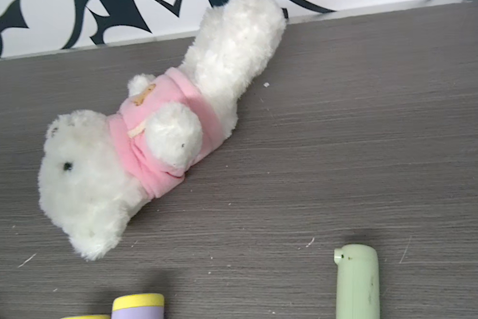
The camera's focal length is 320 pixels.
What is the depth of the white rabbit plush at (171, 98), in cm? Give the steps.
Physical span ≈ 29.9 cm
Opposite edges: (49, 217), (274, 0)
Span in the image = sqrt((274 - 49)^2 + (217 - 0)^2) = 313 px
Distance = focal length * physical span / span in the image = 320 * 29.9 / 313 = 30.6 cm
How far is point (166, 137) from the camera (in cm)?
27.9
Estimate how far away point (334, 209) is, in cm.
34.8
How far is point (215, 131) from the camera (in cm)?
33.5
